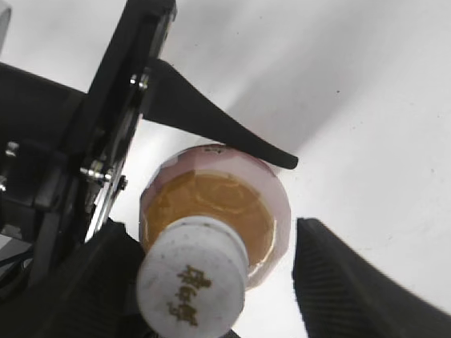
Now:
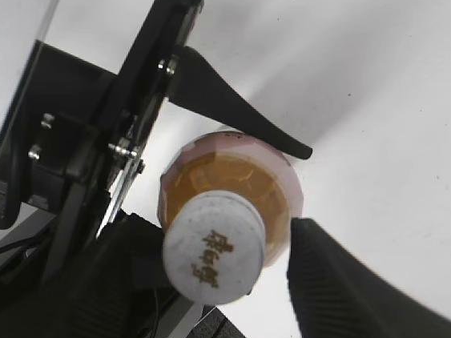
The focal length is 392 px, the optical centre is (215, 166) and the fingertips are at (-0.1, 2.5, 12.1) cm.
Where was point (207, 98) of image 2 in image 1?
[183, 113]
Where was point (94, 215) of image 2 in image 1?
[73, 240]
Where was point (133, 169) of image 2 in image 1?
[112, 188]
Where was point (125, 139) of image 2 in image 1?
[98, 162]
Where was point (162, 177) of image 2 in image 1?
[141, 197]
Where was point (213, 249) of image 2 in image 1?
[190, 285]
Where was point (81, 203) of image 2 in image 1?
[56, 231]
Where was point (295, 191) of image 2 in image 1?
[281, 205]
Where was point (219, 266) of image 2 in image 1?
[196, 303]
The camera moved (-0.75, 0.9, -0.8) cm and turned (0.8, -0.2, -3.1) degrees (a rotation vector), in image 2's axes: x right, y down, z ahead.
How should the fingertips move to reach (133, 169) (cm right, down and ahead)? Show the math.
Match in image 1: (112, 188)
Lens distortion: small
Without the rotation = (112, 188) rotated by (-0.8, 0.2, 3.1) degrees = (112, 188)
Disparity in x = 112 - 133 = -21 px
Pixels from centre = 112 - 215 = -103 px
Depth = (focal length · move right - pixels from centre · move ahead) / disparity = (392 · (-0.75) - (-103) · (-0.8)) / (-21) = (-294 - 82.4) / (-21) = -376.4 / (-21) = 17.9 cm
Right of the camera = (x - centre x) · depth / focal length = (133 - 215) · 17.9 / 392 = -3.7 cm
Down from the camera = (y - centre y) · depth / focal length = (169 - 166) · 17.9 / 392 = 0.1 cm
Offset = (right, down, depth) - fingertips = (-3.7, 0.1, 17.9) - (-0.1, 2.5, 12.1) = (-3.6, -2.4, 5.8) cm
Between the fingers? no
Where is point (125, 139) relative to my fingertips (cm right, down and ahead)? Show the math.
Match in image 1: (98, 162)
Lens distortion: small
Without the rotation = (98, 162) rotated by (-0.8, 0.2, 3.1) degrees = (100, 161)
Disparity in x = 100 - 125 = -25 px
Pixels from centre = 100 - 215 = -115 px
Depth = (focal length · move right - pixels from centre · move ahead) / disparity = (392 · (-0.75) - (-115) · (-0.8)) / (-25) = (-294 - 92) / (-25) = -386 / (-25) = 15.4 cm
Right of the camera = (x - centre x) · depth / focal length = (125 - 215) · 15.4 / 392 = -3.5 cm
Down from the camera = (y - centre y) · depth / focal length = (139 - 166) · 15.4 / 392 = -1.1 cm
Offset = (right, down, depth) - fingertips = (-3.5, -1.1, 15.4) - (-0.1, 2.5, 12.1) = (-3.4, -3.6, 3.3) cm
Between the fingers? no
